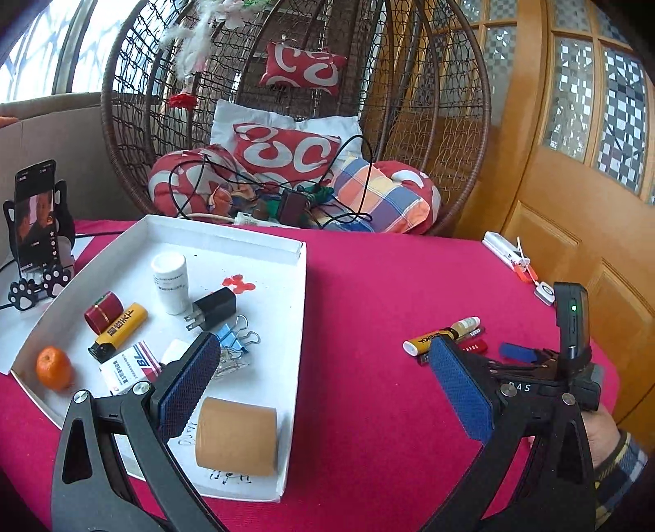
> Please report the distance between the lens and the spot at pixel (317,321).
Looks like 10.8 inches.
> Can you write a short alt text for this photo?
Two black grippers with blue pads reach over a pink-covered table holding a white tray of small items, with a wicker hanging chair behind.
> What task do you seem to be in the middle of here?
I seem to be sorting or tidying small items between the pink-covered table and the white tray.
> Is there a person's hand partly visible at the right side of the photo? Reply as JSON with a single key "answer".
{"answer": "yes"}
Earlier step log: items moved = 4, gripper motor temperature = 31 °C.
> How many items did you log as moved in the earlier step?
I logged 4 items as moved.
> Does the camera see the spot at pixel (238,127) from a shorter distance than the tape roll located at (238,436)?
no
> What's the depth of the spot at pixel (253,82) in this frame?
I'd say 29.6 inches.
